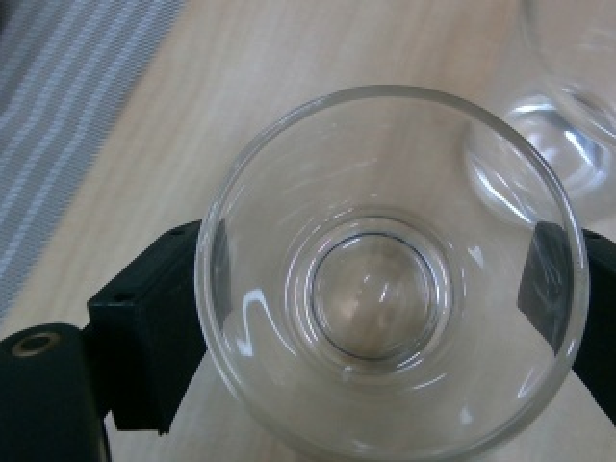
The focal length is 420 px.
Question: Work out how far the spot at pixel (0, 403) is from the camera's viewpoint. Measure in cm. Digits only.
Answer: 5.4

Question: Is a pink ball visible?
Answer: No.

